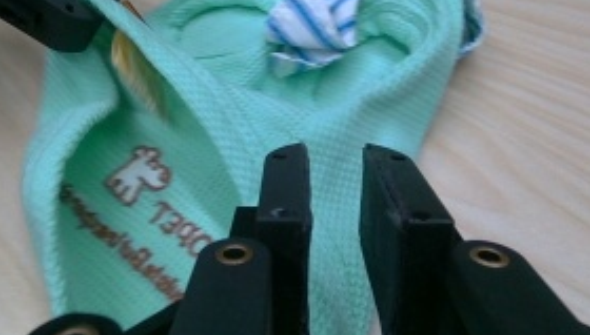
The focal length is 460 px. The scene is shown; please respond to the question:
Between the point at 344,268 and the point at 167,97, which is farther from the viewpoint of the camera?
the point at 167,97

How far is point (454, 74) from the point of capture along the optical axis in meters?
0.207

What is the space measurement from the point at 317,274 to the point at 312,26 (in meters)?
0.108

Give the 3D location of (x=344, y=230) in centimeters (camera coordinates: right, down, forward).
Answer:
(1.6, 2.0, 15.0)

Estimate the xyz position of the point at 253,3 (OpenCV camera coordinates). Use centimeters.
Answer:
(-2.1, -8.3, 22.7)

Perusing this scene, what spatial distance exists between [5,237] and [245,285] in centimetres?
14.9

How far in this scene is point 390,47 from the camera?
0.654 ft

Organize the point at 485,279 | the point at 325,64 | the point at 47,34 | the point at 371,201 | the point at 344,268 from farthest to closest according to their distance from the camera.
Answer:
the point at 325,64 > the point at 47,34 > the point at 344,268 > the point at 371,201 > the point at 485,279

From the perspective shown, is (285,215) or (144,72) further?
(144,72)

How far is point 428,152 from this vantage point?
0.598 ft

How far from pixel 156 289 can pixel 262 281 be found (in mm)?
93

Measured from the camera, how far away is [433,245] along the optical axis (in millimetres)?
73

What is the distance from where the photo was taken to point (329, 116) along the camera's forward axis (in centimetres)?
16.2

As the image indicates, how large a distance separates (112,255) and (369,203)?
0.346 ft

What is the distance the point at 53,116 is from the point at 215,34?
0.276 feet

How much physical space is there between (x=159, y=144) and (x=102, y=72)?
0.041 m

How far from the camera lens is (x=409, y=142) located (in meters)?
0.179

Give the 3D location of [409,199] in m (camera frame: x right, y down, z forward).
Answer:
(0.020, 0.005, 0.079)

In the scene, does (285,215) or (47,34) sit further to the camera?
(47,34)

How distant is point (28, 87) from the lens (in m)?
0.218

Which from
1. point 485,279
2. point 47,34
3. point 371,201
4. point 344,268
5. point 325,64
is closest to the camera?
point 485,279

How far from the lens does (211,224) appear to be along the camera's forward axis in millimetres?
162

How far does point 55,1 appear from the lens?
156 mm
